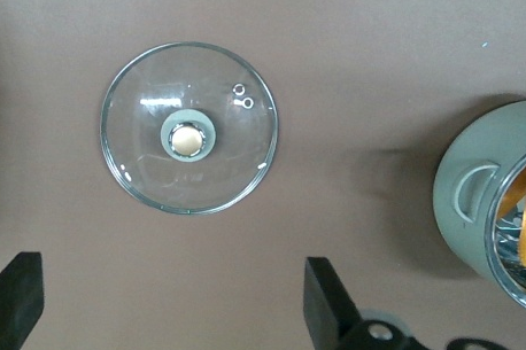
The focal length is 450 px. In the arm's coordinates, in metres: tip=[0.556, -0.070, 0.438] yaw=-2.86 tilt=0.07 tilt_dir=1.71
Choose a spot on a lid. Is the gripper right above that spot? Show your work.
Lid: pixel (187, 126)
Where the gripper would land: (197, 110)
Error right in the picture: about -0.013 m
Error up in the picture: about -0.017 m
Picture right, in the arm's axes = (cos(yaw), sin(yaw)) = (cos(-2.86), sin(-2.86)) = (-0.961, -0.278)
Picture up, in the arm's axes = (-sin(yaw), cos(yaw)) = (0.278, -0.961)
Move = error right * picture right + error up * picture up = -0.013 * (-0.961, -0.278) + (-0.017) * (0.278, -0.961) = (0.008, 0.020) m
New position = tip + move = (0.556, -0.070) + (0.008, 0.020) = (0.564, -0.050) m
Length of the move = sqrt(0.008^2 + 0.020^2) = 0.022 m
Lined up (within 0.02 m)? 0.022 >= 0.02, so no
